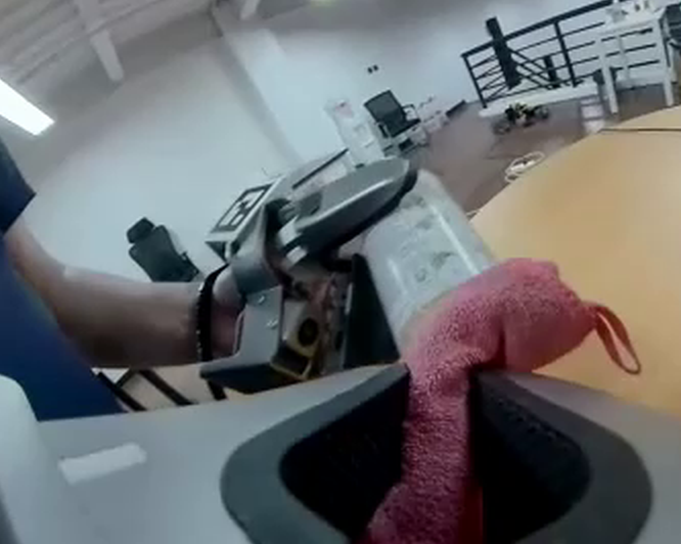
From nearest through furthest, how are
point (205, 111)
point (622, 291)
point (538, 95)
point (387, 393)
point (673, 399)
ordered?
1. point (387, 393)
2. point (673, 399)
3. point (622, 291)
4. point (538, 95)
5. point (205, 111)

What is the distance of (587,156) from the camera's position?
0.452m

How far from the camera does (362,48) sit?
378.0cm

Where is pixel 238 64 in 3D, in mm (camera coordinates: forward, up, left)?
(3367, 2421, 1404)

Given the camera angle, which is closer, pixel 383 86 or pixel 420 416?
pixel 420 416

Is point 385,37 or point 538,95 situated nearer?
point 538,95

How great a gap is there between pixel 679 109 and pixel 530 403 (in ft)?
2.601

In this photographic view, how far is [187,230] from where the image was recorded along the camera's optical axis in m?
3.670

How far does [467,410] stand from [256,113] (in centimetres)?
417.0

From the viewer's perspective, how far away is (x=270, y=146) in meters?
3.739

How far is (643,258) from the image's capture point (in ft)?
0.824

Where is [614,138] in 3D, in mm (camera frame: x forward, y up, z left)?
(431, 271, -561)

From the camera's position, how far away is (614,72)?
1746 mm

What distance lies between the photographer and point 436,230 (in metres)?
0.144

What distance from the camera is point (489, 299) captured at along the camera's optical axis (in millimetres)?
98

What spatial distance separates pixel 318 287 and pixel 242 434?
15.4cm

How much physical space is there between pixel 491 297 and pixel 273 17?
4.725 m
